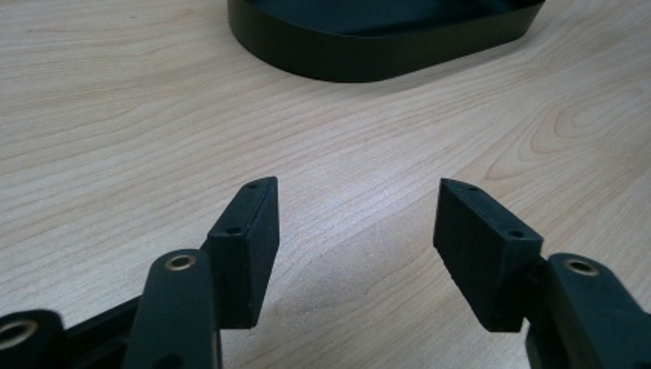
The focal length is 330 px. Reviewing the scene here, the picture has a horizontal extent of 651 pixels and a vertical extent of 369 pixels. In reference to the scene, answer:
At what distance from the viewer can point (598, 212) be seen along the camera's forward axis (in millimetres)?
172

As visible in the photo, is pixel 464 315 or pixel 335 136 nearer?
pixel 464 315

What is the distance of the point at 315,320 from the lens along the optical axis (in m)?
0.12

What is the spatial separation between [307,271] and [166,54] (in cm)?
16.4

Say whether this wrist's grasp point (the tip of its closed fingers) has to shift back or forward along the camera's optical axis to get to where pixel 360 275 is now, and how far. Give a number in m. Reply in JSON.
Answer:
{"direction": "forward", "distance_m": 0.020}

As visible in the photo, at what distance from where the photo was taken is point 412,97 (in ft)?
0.70

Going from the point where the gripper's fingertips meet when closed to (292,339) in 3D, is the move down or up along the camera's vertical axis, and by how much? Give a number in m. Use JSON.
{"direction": "down", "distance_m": 0.046}

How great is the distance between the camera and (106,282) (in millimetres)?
118

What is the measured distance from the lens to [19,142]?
150mm

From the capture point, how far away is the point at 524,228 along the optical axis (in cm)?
7.2

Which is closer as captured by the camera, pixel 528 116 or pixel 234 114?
pixel 234 114

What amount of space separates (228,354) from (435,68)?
221 millimetres

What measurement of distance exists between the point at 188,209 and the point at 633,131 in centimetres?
28.4

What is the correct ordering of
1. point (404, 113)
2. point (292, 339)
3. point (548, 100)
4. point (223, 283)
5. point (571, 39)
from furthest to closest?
point (571, 39)
point (548, 100)
point (404, 113)
point (292, 339)
point (223, 283)

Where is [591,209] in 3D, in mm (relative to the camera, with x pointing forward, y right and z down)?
(173, 139, 13)

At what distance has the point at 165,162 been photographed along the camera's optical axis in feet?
0.51

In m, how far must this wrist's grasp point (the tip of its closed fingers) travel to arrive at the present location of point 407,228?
0.05

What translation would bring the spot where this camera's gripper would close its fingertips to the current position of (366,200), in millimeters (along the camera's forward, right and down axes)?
(43, 9, 0)

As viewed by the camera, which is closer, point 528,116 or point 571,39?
point 528,116

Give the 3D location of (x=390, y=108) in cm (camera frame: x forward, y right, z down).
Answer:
(20.3, 4.0, -4.7)

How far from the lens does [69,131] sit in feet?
0.52

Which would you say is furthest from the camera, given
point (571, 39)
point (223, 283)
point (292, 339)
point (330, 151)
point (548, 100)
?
point (571, 39)

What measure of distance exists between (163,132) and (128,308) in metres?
0.12

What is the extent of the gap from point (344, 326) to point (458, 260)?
0.176 ft

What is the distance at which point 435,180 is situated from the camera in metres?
0.17

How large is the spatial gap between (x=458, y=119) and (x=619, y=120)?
4.93 inches

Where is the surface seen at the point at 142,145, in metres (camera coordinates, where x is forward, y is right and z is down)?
(0.159, -0.088, -0.019)
